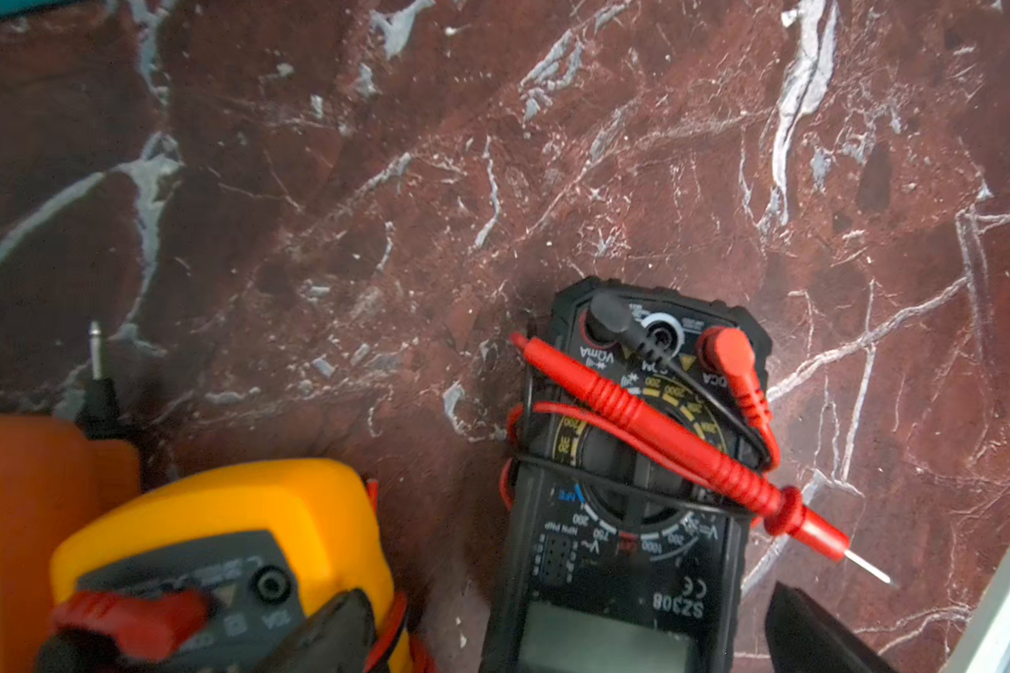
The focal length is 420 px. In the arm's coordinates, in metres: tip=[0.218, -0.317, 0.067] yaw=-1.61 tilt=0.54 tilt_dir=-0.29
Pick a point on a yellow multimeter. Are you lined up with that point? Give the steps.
Yellow multimeter: pixel (264, 533)
Spot straight below the gripper: (558, 577)
Error right in the image ≈ -0.068 m
Error up in the image ≈ 0.015 m
Image right, in the arm's axes = (cos(yaw), sin(yaw)) = (cos(-1.61), sin(-1.61)) = (-0.039, -0.999)
Image up, in the arm's axes = (-sin(yaw), cos(yaw)) = (0.999, -0.039)
Move = error right · image right + error up · image up = -0.068 · (-0.039, -0.999) + 0.015 · (0.999, -0.039) = (0.018, 0.067) m
Goal = tip + move = (0.218, -0.317) + (0.018, 0.067) = (0.236, -0.250) m
Distance to move = √(0.018² + 0.067²) = 0.069 m
Lined up (within 0.02 m)? 0.069 ≥ 0.02, so no
